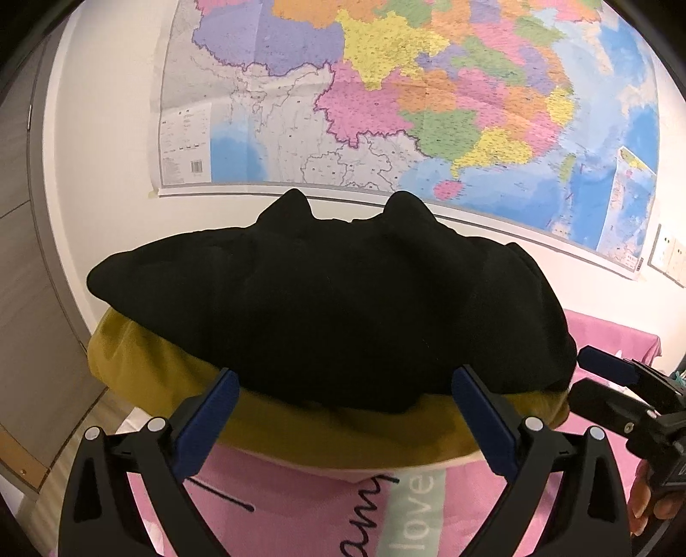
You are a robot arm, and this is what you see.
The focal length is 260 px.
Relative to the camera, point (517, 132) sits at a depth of 23.2 centimeters.
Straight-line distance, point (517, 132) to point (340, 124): 23.0 centimeters.
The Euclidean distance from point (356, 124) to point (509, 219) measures 23.9 centimeters.
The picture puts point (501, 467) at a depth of 6.3 centimeters.
